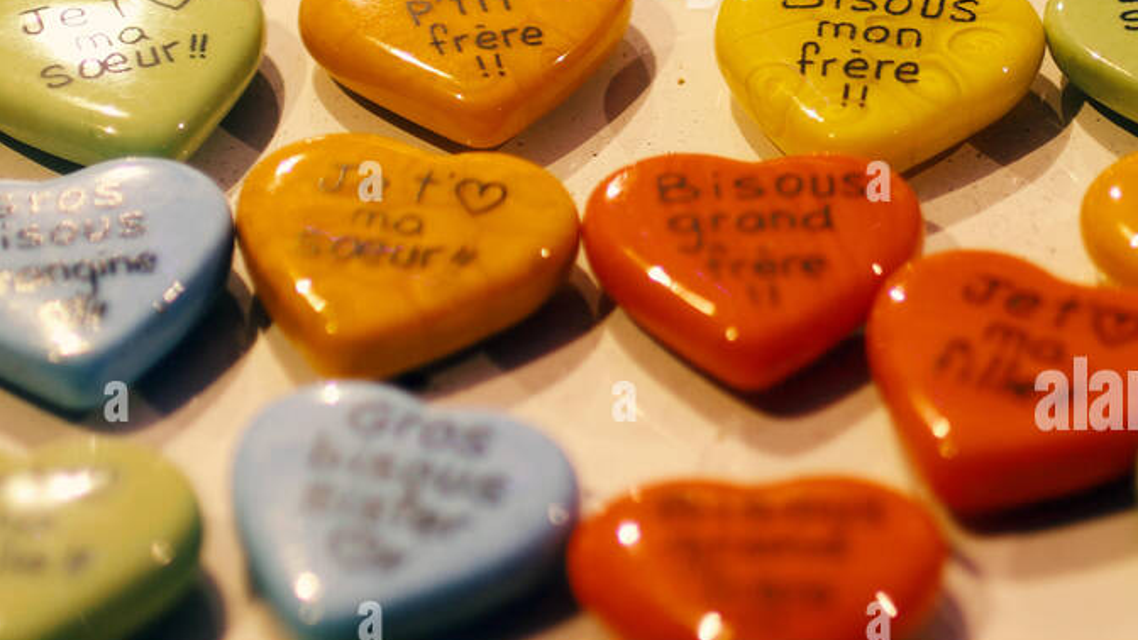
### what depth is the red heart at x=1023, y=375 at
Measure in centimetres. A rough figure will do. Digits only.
36

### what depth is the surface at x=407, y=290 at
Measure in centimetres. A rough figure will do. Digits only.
37

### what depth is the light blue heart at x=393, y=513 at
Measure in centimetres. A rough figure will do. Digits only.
35

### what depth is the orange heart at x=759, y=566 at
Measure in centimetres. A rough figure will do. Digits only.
34

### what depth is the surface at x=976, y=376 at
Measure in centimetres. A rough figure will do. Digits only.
36

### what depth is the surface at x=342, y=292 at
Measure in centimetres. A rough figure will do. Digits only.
37

